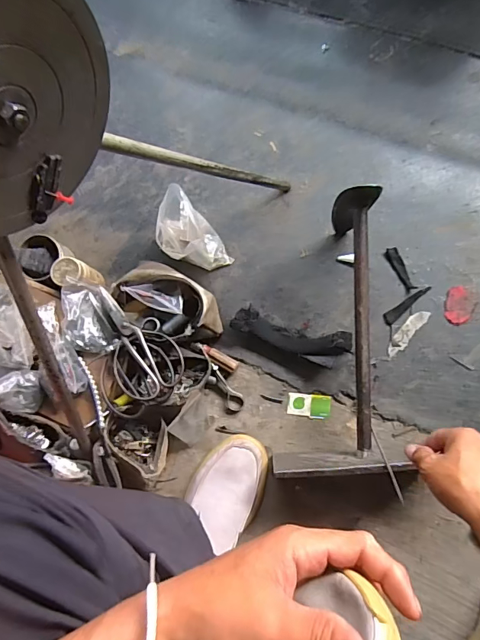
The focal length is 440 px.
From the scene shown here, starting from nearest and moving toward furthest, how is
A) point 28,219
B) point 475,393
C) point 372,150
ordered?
point 28,219
point 475,393
point 372,150

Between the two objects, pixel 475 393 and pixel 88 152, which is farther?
pixel 475 393

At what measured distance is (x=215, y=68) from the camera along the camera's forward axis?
0.759 metres

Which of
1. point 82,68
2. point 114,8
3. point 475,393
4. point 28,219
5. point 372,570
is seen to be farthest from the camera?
point 114,8

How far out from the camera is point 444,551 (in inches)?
23.20

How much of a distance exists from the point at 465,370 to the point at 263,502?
0.349 metres

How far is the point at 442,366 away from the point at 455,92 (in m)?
0.435

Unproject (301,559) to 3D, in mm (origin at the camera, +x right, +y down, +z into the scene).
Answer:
(37, 144, 260)

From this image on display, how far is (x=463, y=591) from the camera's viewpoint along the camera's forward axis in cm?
56.8

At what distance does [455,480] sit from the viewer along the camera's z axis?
0.393 meters

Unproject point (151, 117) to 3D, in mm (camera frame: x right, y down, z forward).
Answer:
(-150, -343, 749)

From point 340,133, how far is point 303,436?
48.3 centimetres

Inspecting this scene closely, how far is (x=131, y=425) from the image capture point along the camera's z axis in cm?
60.8

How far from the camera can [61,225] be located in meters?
0.718

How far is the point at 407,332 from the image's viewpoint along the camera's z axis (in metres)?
0.650

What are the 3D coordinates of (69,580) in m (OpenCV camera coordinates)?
(-0.110, 0.168, 0.275)

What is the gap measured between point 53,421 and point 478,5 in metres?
0.910

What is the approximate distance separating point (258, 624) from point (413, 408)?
0.473m

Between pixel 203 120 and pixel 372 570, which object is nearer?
pixel 372 570

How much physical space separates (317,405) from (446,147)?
0.459 m

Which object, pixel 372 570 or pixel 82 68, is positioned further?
pixel 82 68

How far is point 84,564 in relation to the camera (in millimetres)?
293

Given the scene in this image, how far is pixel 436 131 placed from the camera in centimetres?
71.1
